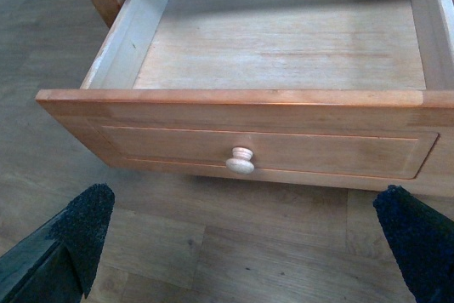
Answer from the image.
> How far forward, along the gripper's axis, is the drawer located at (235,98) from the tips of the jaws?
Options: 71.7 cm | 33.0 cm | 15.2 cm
15.2 cm
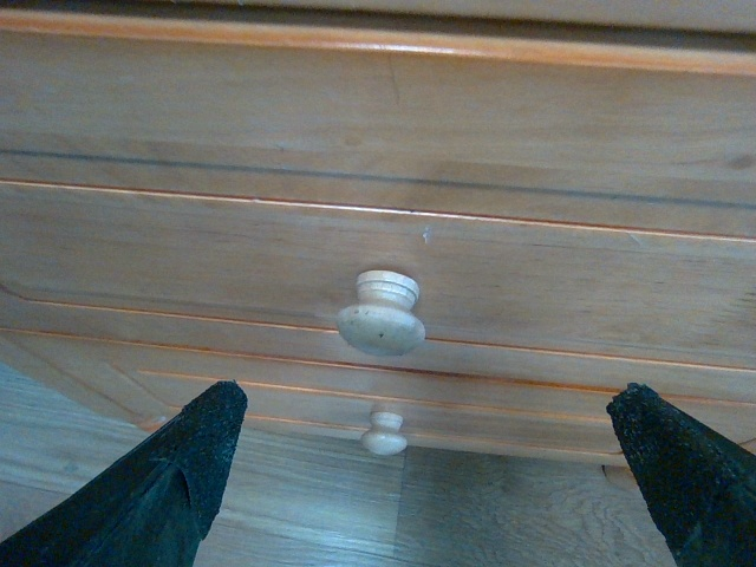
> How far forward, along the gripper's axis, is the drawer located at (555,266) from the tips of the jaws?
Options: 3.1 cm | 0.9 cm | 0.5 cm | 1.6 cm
3.1 cm
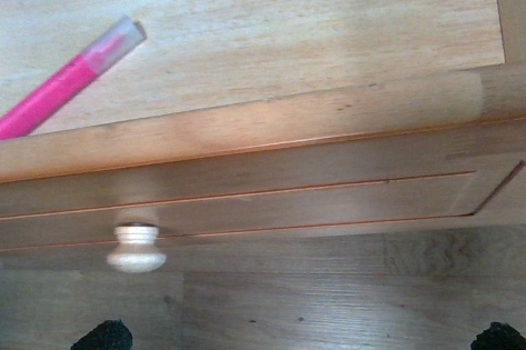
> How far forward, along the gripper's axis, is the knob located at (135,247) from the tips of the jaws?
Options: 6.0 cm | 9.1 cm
9.1 cm
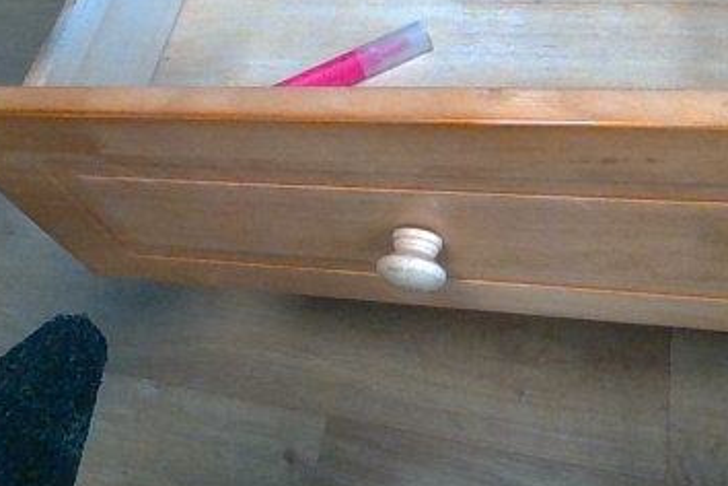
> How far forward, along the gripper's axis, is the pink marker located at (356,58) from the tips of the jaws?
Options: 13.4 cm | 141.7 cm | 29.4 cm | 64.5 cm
29.4 cm
